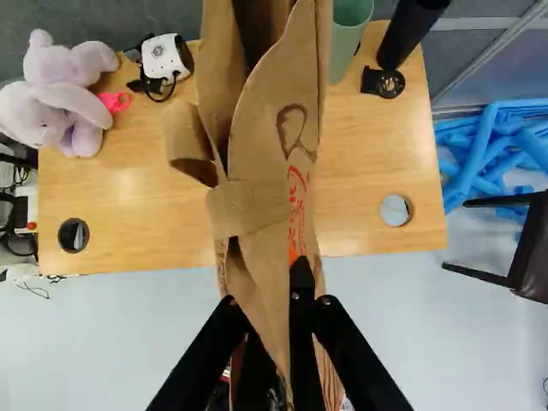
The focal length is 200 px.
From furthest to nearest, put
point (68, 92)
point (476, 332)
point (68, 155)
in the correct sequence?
point (476, 332) → point (68, 155) → point (68, 92)

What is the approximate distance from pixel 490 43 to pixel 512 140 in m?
0.58

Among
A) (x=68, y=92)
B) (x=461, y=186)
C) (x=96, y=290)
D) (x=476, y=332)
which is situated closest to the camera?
(x=68, y=92)

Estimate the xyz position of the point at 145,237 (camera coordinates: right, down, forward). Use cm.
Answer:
(-34.8, 6.0, 52.1)

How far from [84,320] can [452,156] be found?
242.1 centimetres

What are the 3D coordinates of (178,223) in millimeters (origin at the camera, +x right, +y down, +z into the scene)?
(-263, 25, 519)

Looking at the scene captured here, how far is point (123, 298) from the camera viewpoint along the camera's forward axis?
48.52 inches

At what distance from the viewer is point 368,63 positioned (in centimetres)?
51.9

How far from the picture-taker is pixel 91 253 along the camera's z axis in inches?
20.70

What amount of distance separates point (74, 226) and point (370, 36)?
3.037 feet

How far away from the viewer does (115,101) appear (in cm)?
52.4

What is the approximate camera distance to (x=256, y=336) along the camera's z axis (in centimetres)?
10.2

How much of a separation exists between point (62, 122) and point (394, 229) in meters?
0.80

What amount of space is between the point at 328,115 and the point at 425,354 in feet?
4.50

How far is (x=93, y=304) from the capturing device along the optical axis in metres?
1.24

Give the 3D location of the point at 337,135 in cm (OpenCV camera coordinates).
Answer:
(14.0, -19.7, 51.4)

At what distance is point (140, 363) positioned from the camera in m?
1.20

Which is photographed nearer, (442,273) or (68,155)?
(68,155)

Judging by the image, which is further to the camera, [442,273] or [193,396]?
[442,273]

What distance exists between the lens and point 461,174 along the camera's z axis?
959 mm

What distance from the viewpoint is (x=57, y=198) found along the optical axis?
538 millimetres

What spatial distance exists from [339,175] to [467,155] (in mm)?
937
